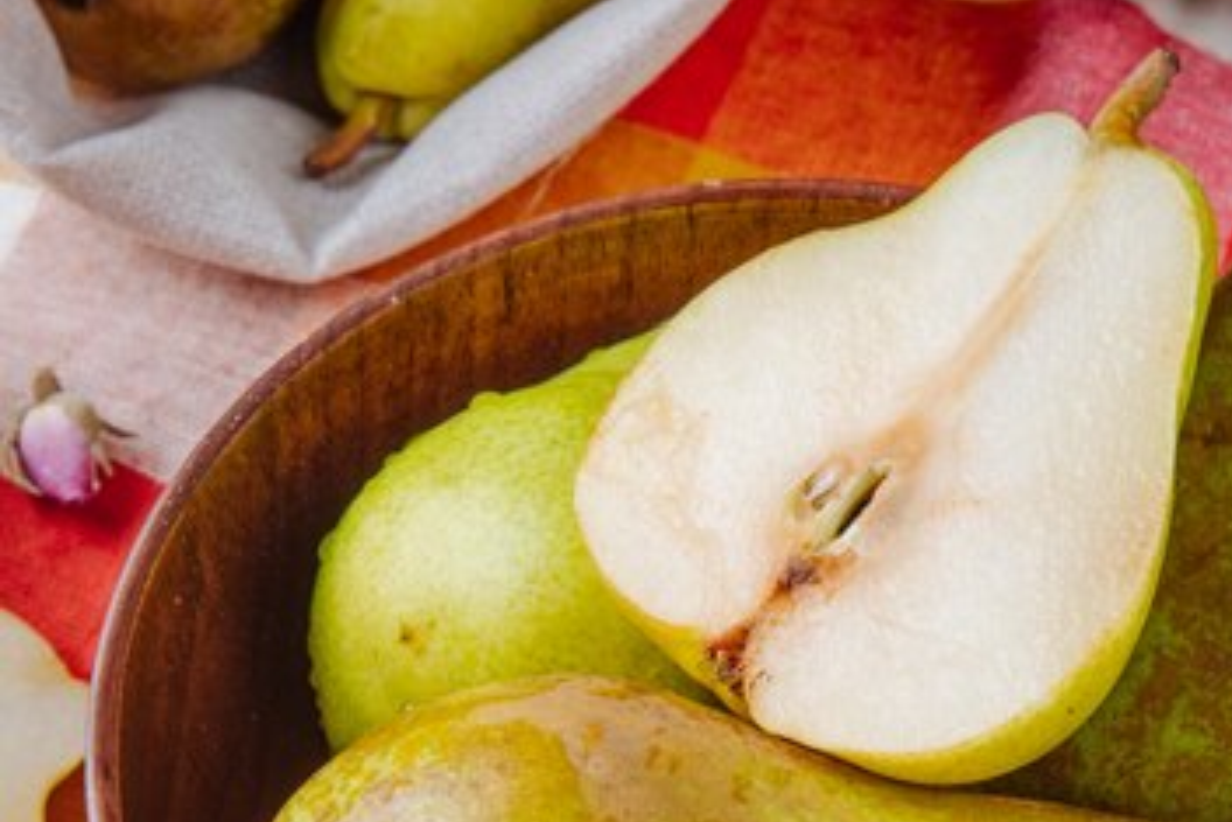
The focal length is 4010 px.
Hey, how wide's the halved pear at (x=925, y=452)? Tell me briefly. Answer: Edge to edge, the halved pear at (x=925, y=452) spans 0.060m.
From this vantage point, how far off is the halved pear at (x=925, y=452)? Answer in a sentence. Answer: The distance from the camera to the halved pear at (x=925, y=452) comes out to 0.445m.
